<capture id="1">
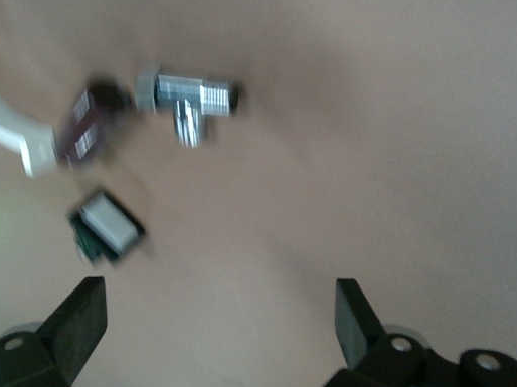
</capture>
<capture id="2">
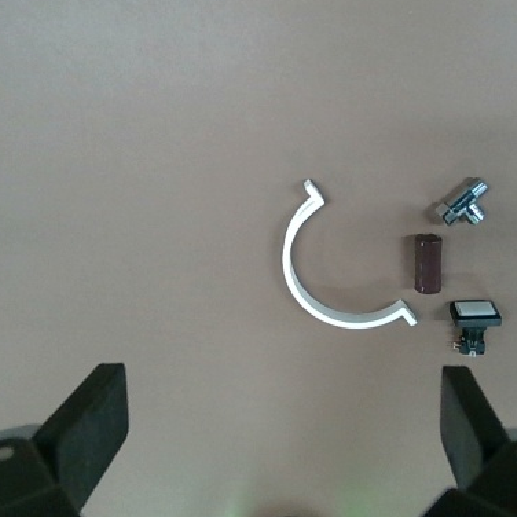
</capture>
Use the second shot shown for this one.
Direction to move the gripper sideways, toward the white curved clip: right.
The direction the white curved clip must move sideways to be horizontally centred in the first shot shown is right.
